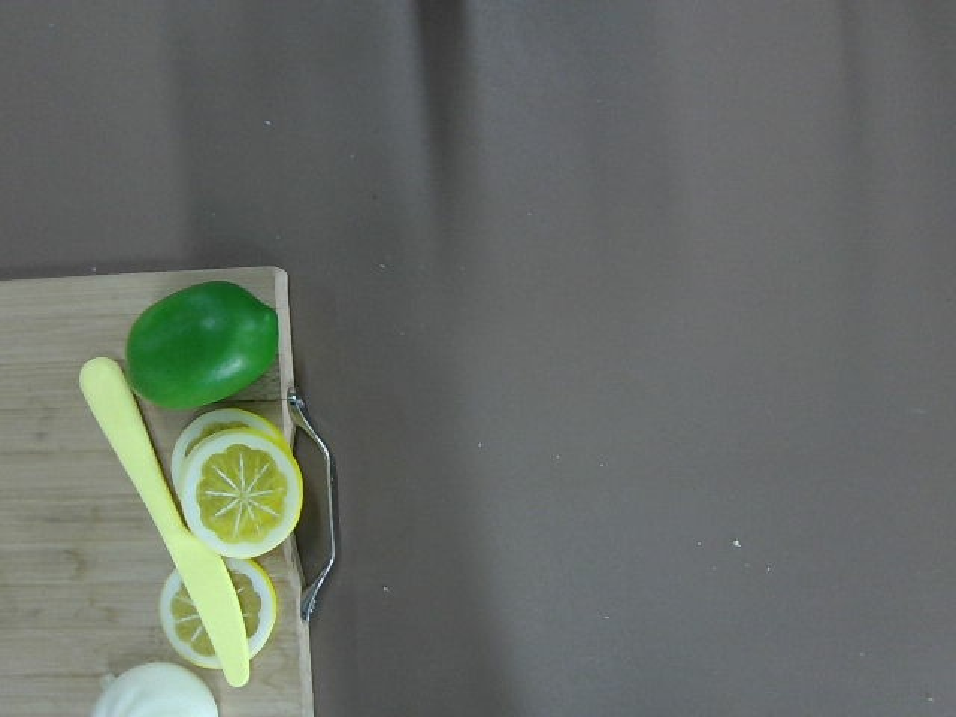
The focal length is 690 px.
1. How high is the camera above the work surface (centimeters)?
34.3 cm.
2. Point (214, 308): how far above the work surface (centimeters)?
5.7 cm.
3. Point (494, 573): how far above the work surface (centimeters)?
0.0 cm.
